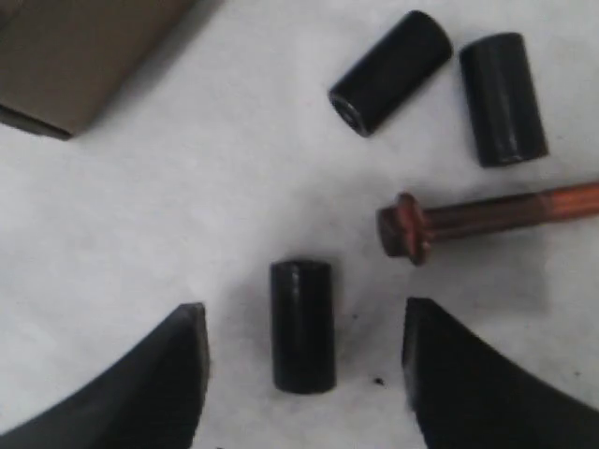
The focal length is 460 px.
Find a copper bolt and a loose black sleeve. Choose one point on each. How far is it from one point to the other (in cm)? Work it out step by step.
Copper bolt: at (487, 216), depth ~ 13.8 cm
Loose black sleeve: at (303, 325), depth ~ 13.0 cm
Gap across the image ~ 6.3 cm
Depth gap = 13.8 - 13.0 = 0.8 cm
Distance = sqrt(gap across the image**2 + depth gap**2) = sqrt(6.3**2 + 0.8**2) = 6.4 cm
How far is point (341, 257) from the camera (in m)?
0.147
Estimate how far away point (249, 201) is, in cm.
14.8
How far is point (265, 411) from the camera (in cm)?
14.2
